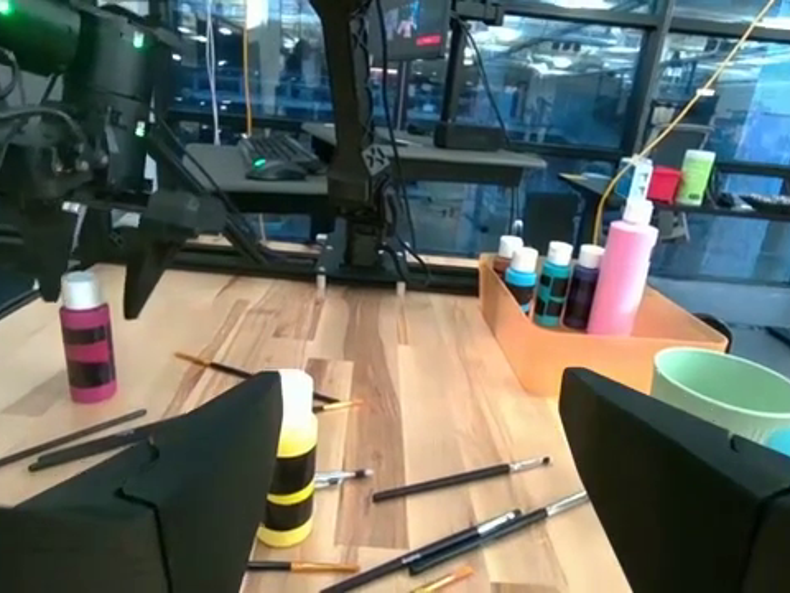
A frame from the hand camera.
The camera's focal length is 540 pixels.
Q: Say the depth of the green cup near (749, 394).
[a] 528 mm
[b] 834 mm
[c] 334 mm
A: c
Q: Would the gripper have to move left or right to meet the yellow bottle?
[a] right
[b] left
A: b
Q: Across and up/down, how far is the green cup near (749, 394) from where the TCP is pointing?
[a] right: 222 mm; down: 120 mm
[b] left: 222 mm; up: 120 mm
[c] left: 222 mm; down: 120 mm
[d] right: 222 mm; up: 120 mm
A: a
